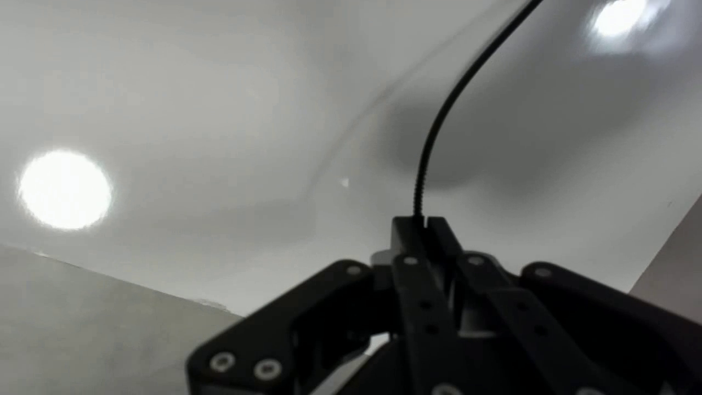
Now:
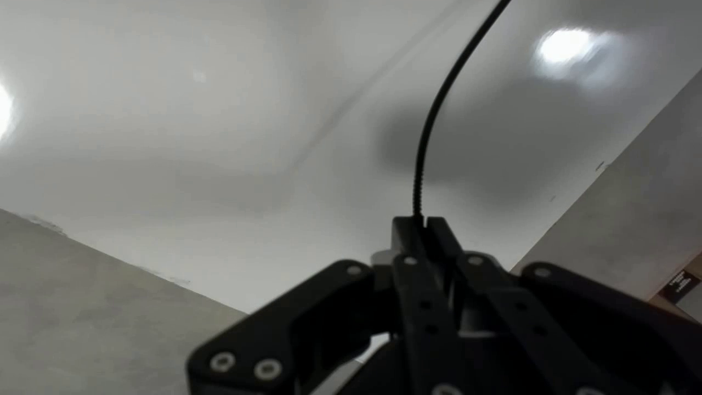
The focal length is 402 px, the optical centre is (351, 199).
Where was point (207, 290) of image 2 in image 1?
hidden
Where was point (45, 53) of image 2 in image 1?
[205, 168]
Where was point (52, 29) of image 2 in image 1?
[208, 148]
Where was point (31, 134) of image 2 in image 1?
[199, 234]
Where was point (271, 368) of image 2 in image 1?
on the gripper
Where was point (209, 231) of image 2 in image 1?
hidden
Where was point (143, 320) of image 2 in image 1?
hidden
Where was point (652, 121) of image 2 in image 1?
out of view
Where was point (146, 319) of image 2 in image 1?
hidden
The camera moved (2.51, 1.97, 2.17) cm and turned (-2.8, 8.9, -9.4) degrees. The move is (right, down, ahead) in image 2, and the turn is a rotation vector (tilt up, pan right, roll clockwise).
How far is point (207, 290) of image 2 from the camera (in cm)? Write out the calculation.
Match in image 1: hidden, so can't triangulate
Depth by eye ≈ 22.4 cm
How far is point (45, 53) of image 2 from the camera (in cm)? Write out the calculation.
Match in image 1: (205, 168)
Lens distortion: small
With the camera's turn undone = (205, 168) rotated by (2.8, -8.9, 9.4) degrees = (138, 114)
Disparity in x = 138 - 45 = 93 px
Pixels from centre = 138 - 351 = -213 px
Depth = (focal length * move right - pixels from centre * move ahead) / disparity = (402 * 2.51 - (-213) * 2.17) / 93 = (1009.02 - (-462.21)) / 93 = 1471.23 / 93 = 15.8 cm
